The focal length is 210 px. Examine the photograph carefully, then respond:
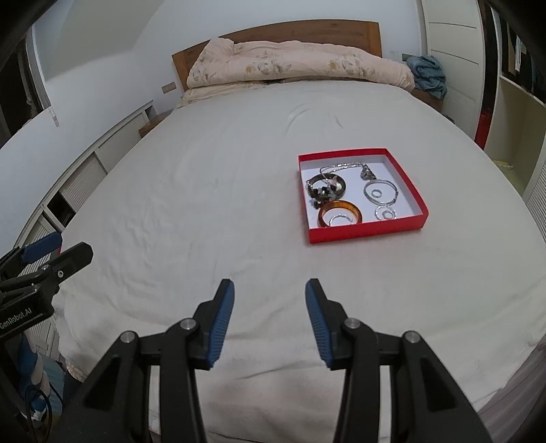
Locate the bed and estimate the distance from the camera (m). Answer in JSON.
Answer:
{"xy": [212, 191], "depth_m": 0.470}

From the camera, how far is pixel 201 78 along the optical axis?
1225mm

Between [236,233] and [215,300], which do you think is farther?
[236,233]

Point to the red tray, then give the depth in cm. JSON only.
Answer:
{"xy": [367, 232], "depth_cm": 29.7}

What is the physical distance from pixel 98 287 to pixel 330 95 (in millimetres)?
1153

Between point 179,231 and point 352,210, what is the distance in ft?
1.10

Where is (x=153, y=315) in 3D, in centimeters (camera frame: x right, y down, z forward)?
(-19.6, 14.5, 28.9)

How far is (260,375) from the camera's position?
0.693 ft

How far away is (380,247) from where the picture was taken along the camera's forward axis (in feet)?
0.96

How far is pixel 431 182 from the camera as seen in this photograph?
14.17 inches

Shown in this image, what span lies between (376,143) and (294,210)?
335 millimetres

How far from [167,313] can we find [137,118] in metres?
2.13

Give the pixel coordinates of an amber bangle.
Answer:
[340, 205]

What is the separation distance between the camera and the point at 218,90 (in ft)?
4.16

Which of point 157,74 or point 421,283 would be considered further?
point 157,74

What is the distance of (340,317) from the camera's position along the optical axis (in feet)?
0.27

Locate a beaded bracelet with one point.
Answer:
(326,189)

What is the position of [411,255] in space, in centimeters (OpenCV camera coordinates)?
(21.9, 4.1, 27.1)

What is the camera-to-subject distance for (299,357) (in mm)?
219

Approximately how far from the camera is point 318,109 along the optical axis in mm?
718

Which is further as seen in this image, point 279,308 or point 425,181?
point 425,181
